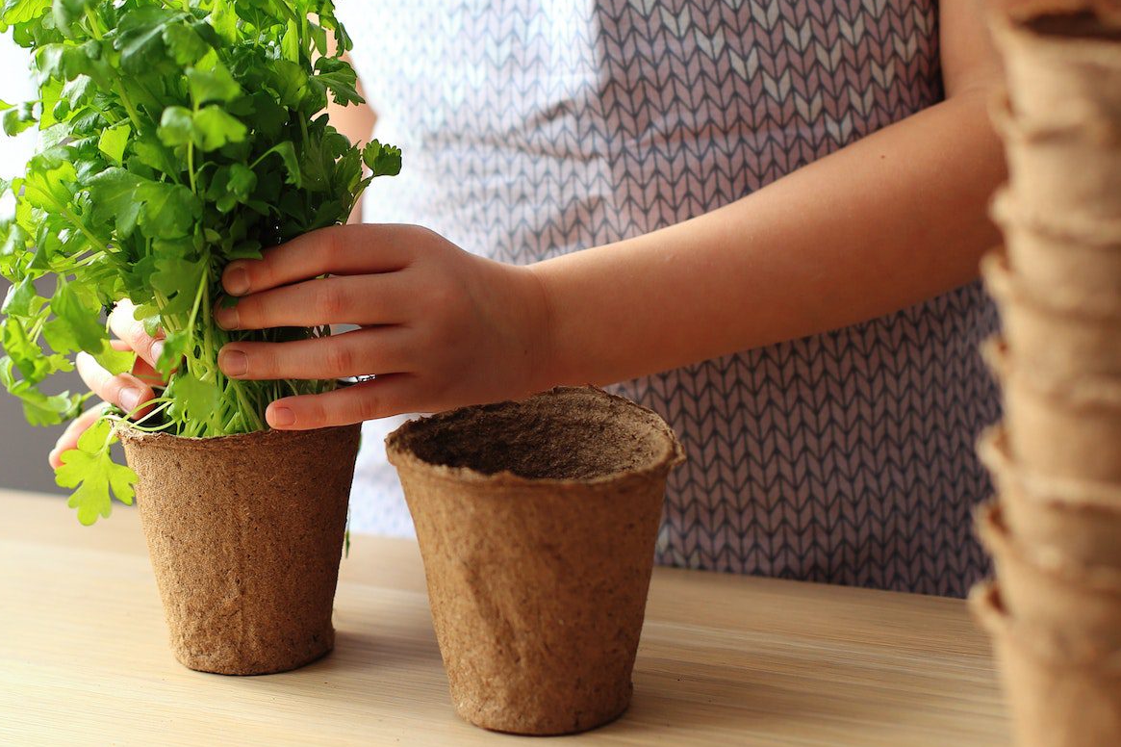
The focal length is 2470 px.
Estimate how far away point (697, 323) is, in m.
0.790
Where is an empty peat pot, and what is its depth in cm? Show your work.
Pixel: (539, 550)
Edges: (535, 731), (539, 396)
Size in pixels = sqrt((539 - 535)**2 + (731 - 396)**2) = 335 px
Actual size ~ 9.5 cm
Distance from the camera = focal length * actual size / size in pixels = 2470 * 9.5 / 335 = 70.0 cm
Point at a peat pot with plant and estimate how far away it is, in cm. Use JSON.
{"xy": [181, 203], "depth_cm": 69.4}
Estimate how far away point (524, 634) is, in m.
0.699
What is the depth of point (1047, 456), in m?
0.553
